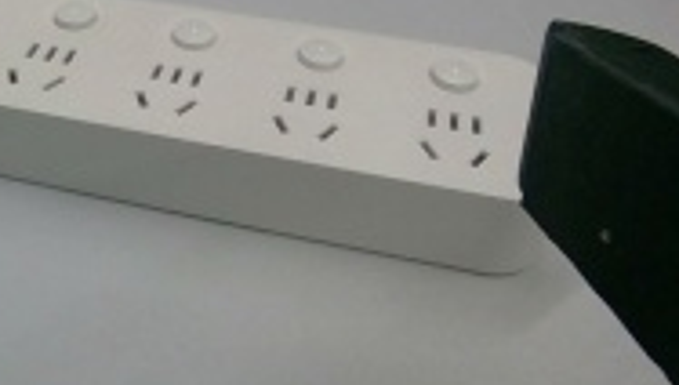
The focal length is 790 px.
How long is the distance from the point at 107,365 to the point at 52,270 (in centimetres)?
3.5

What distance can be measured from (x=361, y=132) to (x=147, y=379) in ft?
0.297

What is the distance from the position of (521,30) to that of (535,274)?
12.9 cm

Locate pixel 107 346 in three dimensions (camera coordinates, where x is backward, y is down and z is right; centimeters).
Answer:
(-20.2, 4.0, -6.0)

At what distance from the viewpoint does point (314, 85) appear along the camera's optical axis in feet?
0.801

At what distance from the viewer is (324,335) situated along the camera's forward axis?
21.6 cm

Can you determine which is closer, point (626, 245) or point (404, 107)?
point (626, 245)

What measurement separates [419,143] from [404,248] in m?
0.031

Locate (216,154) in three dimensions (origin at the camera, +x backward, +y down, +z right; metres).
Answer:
(-0.222, -0.011, -0.035)

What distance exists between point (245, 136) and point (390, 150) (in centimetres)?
4.1

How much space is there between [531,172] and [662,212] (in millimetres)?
27

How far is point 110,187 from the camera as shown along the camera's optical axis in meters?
0.235

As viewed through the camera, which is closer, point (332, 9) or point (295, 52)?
point (295, 52)

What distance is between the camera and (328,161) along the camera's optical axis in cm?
22.1

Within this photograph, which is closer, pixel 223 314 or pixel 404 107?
pixel 223 314

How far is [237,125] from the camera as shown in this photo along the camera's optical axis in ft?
0.744

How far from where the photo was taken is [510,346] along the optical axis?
0.730 ft

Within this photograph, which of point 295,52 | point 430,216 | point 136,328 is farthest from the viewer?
point 295,52

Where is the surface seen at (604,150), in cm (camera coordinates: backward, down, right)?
(-10.2, -0.5, 3.1)

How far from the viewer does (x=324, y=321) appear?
0.720 feet

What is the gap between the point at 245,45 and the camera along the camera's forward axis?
25.4cm

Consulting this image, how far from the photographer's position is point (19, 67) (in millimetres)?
232

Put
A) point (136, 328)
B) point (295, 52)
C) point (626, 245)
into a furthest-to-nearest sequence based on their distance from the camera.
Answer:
point (295, 52) > point (136, 328) > point (626, 245)
